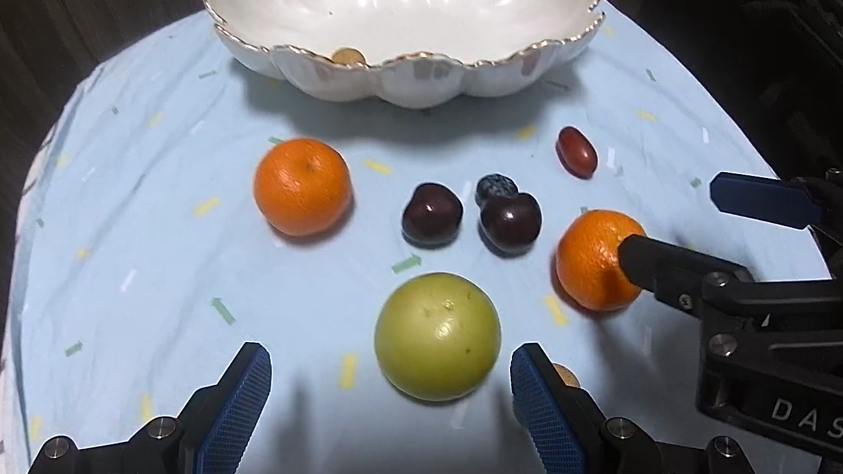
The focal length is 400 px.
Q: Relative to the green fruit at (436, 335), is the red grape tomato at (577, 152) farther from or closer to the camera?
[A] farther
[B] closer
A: A
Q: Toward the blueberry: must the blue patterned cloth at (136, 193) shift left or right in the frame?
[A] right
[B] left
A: A
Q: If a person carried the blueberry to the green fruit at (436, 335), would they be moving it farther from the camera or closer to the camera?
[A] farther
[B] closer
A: B
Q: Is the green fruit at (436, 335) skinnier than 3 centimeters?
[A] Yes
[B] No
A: B
